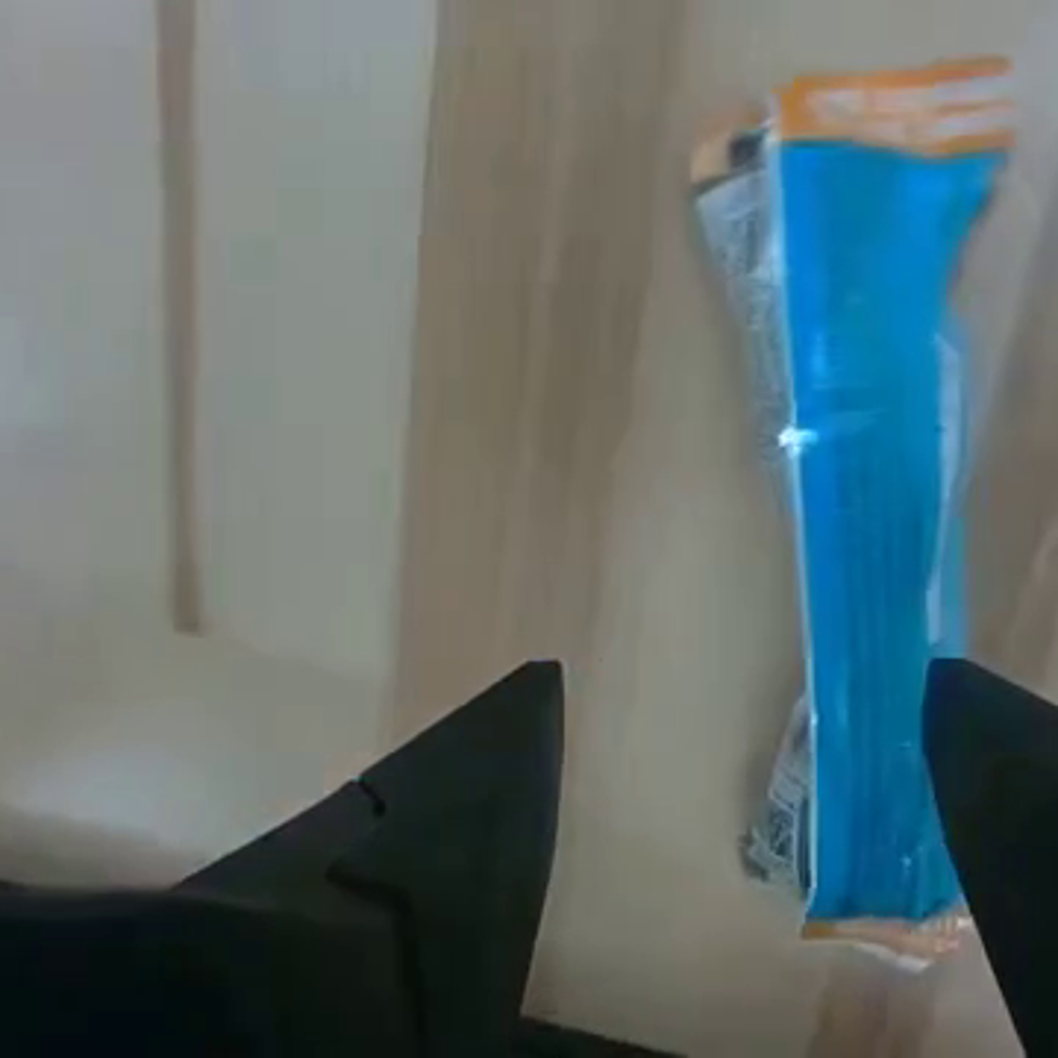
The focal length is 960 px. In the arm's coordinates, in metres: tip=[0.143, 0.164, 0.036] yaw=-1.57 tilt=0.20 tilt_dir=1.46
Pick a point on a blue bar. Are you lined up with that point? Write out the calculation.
Blue bar: pixel (871, 483)
Going straight down, the gripper lands at: (779, 553)
Gap right in the image ≈ 0.012 m
Gap up in the image ≈ 0.018 m
Image right, in the arm's axes = (cos(yaw), sin(yaw)) = (cos(-1.57), sin(-1.57)) = (0.001, -1.000)
Image up, in the arm's axes = (-sin(yaw), cos(yaw)) = (1.000, 0.001)
Move = gap right × image right + gap up × image up = 0.012 × (0.001, -1.000) + 0.018 × (1.000, 0.001) = (0.018, -0.012) m
Goal = tip + move = (0.143, 0.164) + (0.018, -0.012) = (0.161, 0.152) m
Length of the move = √(0.018² + (-0.012)²) = 0.022 m
Lined up (within 0.02 m)? 0.022 ≥ 0.02, so no
